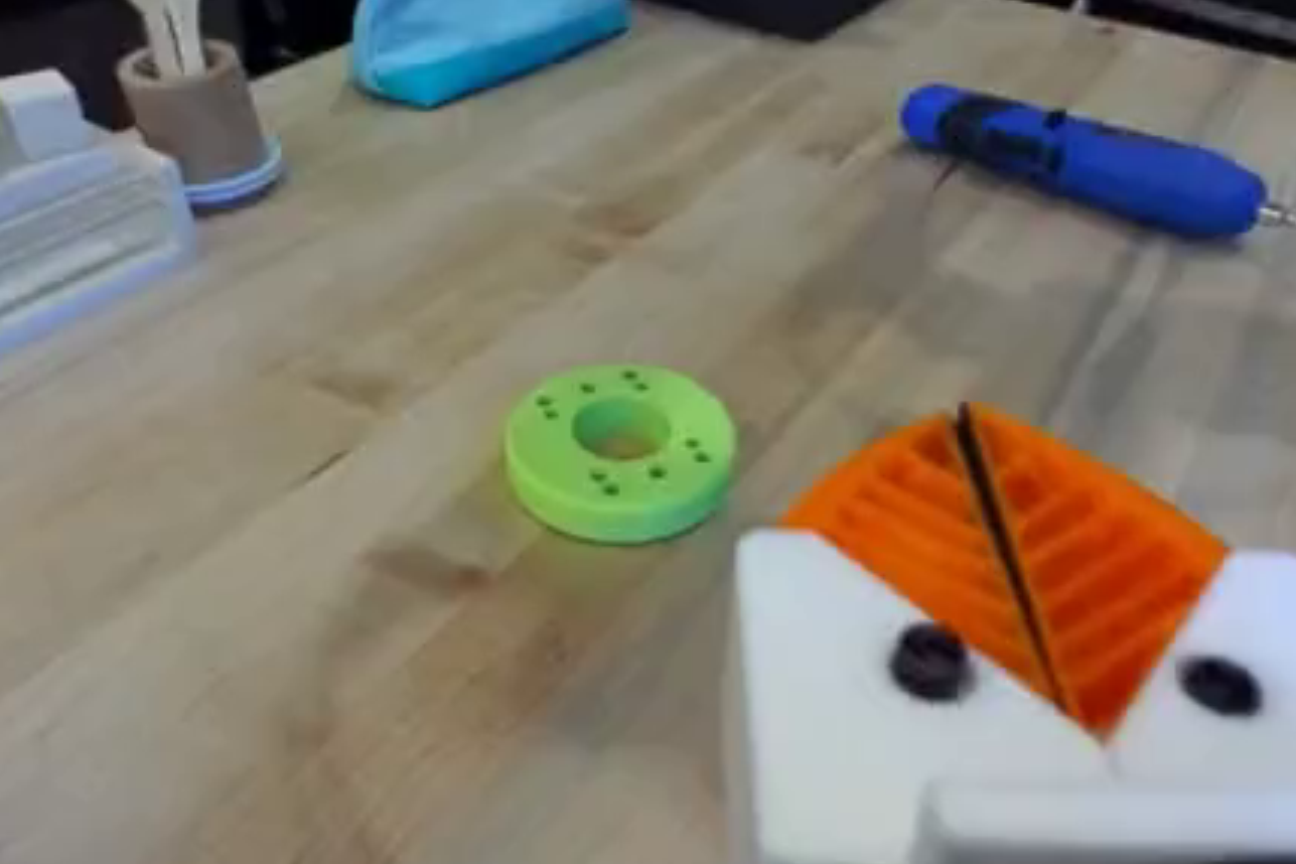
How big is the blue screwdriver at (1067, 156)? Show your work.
Physical size ≈ 23.0 cm
Opposite edges: (900, 109), (1295, 222)
Size in the image = √((1295 - 900)² + (222 - 109)²) = 411 px
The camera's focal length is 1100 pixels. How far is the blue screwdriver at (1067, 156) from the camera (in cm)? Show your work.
Depth = focal length · physical size / size in the image = 1100 · 23.0 / 411 = 61.6 cm
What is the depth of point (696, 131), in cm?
68.1
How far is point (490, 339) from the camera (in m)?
0.496
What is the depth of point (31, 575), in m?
0.374
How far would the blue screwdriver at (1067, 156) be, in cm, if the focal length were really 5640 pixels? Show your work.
Depth = focal length · physical size / size in the image = 5640 · 23.0 / 411 = 315.6 cm
